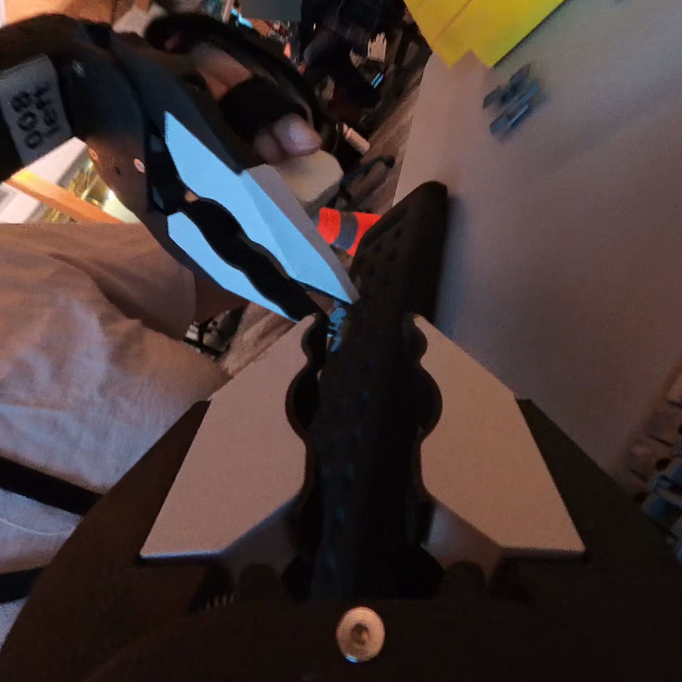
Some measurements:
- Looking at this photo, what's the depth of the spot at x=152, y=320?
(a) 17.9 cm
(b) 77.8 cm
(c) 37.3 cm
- (c)
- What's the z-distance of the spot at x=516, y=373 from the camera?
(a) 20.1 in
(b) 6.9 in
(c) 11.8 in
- (b)
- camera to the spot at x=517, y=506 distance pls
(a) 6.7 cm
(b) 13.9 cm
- (a)
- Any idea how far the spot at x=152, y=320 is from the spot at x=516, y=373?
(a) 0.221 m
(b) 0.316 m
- (b)
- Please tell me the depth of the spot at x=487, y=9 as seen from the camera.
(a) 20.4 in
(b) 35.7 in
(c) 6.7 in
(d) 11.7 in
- (d)
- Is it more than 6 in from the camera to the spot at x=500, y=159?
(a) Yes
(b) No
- (a)
